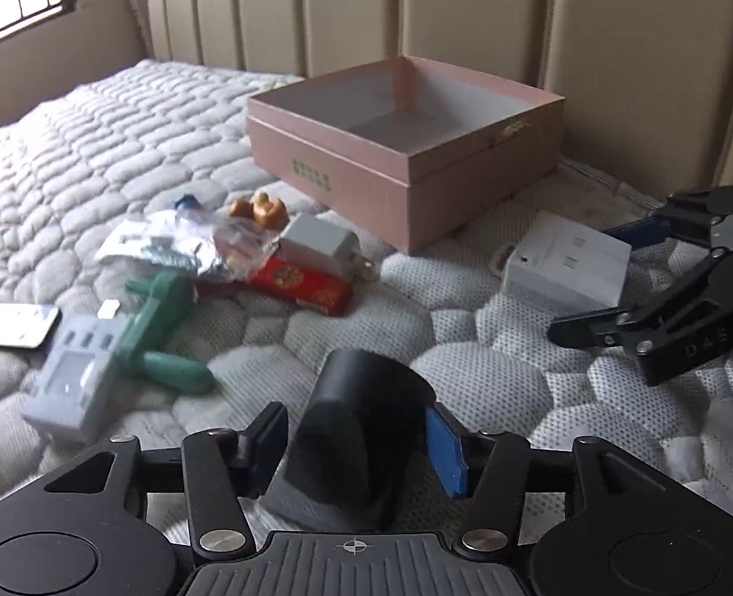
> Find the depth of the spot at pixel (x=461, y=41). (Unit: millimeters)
Approximately 415 millimeters.
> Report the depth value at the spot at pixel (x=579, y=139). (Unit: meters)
Approximately 0.377 meters.
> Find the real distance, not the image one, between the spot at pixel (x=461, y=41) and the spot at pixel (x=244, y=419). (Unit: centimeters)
Approximately 42.9 centimeters.
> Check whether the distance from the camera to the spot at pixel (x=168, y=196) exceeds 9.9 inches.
Yes.
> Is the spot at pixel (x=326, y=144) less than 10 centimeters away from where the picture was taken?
No.
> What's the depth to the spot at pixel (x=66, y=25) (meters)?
Approximately 1.338 meters.
